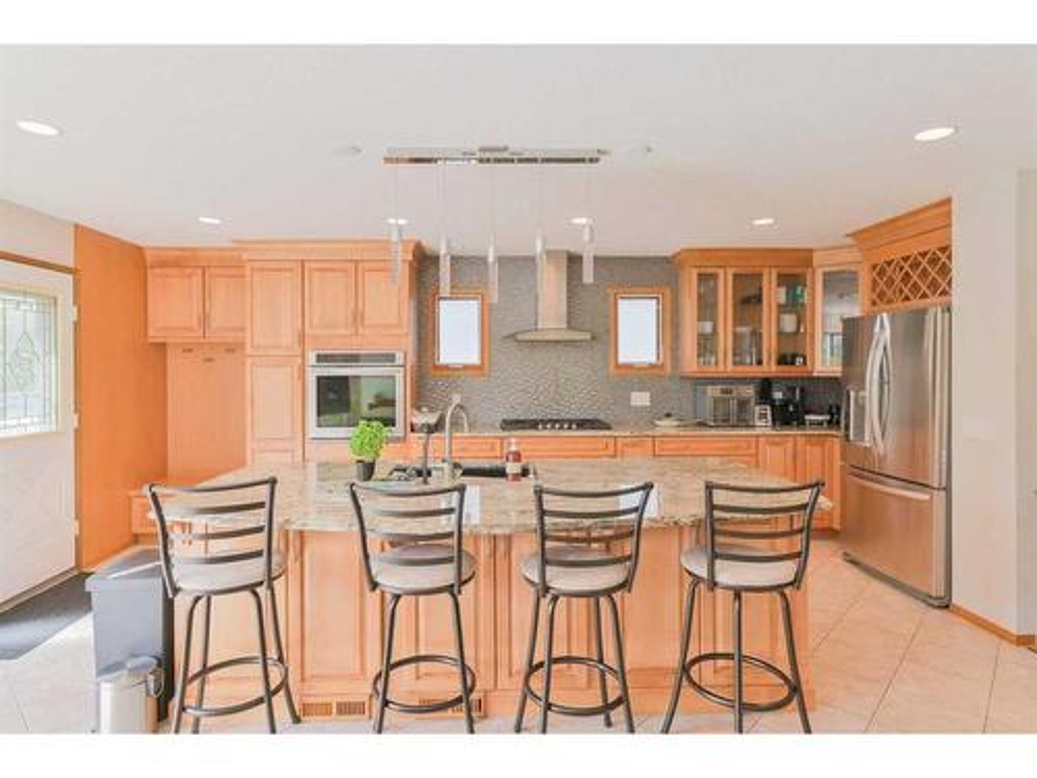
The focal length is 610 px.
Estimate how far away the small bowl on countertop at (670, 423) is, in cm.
537.5
